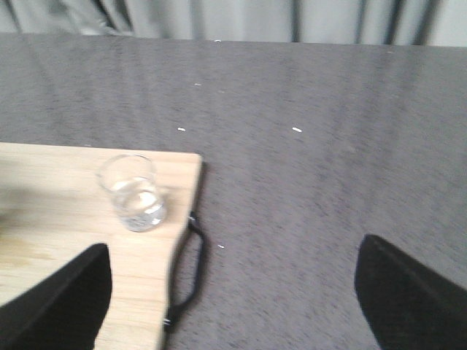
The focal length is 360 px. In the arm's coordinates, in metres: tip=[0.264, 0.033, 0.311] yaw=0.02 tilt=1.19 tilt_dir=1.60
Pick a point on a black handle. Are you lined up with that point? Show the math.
Black handle: pixel (176, 310)
Where the gripper would land, going straight down: below the image
Error right in the image ≈ -0.057 m
Error up in the image ≈ 0.073 m
Image right, in the arm's axes = (cos(yaw), sin(yaw)) = (cos(0.02), sin(0.02)) = (1.000, 0.020)
Image up, in the arm's axes = (-sin(yaw), cos(yaw)) = (-0.020, 1.000)
Move = error right × image right + error up × image up = -0.057 × (1.000, 0.020) + 0.073 × (-0.020, 1.000) = (-0.058, 0.072) m
Goal = tip + move = (0.264, 0.033) + (-0.058, 0.072) = (0.206, 0.105) m
Length of the move = √((-0.058)² + 0.072²) = 0.092 m
Lined up (within 0.02 m)? 0.092 ≥ 0.02, so no
